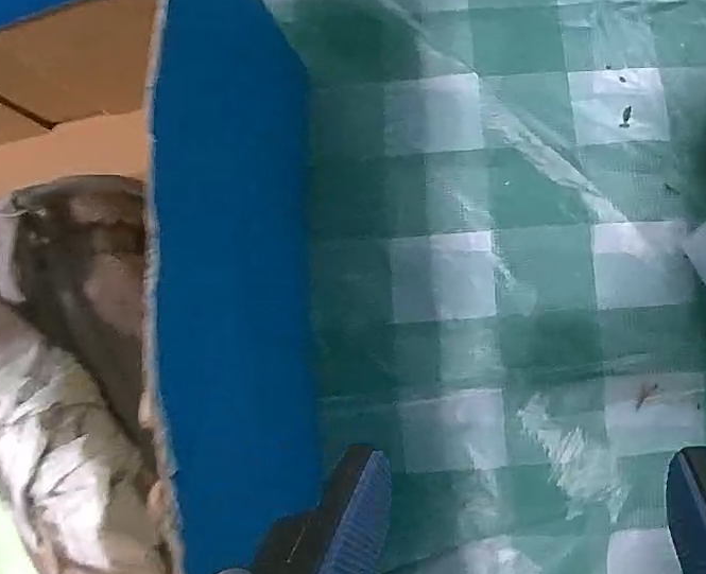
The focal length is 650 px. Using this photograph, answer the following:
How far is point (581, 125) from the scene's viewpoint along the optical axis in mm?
219

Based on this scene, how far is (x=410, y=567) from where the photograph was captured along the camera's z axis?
0.717 feet

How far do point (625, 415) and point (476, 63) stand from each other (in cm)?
14.0

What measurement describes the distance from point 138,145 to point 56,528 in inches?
6.20

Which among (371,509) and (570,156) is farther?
(570,156)

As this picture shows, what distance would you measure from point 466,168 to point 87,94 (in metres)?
0.157

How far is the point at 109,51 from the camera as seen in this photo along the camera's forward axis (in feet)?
0.693

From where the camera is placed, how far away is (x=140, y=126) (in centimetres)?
26.2

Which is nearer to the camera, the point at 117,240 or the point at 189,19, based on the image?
the point at 189,19

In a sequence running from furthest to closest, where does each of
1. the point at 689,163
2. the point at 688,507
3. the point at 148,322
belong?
the point at 689,163
the point at 148,322
the point at 688,507

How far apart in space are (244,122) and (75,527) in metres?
0.121

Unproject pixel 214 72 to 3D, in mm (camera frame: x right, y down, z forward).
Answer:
(-37, -53, 157)

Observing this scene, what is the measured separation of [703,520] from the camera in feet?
0.276

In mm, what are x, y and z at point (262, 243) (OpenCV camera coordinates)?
(-27, -12, 190)

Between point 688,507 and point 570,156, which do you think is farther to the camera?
point 570,156

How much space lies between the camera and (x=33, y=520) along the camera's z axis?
0.554 feet

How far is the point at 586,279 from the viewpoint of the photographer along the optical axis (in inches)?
8.41

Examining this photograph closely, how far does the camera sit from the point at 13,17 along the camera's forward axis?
0.176 m

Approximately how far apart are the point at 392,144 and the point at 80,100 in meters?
0.134

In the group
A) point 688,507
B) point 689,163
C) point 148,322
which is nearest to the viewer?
point 688,507

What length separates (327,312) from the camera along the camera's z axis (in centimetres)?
23.5

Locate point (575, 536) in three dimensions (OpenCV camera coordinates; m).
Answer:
(0.074, 0.088, 0.205)

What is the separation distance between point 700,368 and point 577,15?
14.1 centimetres
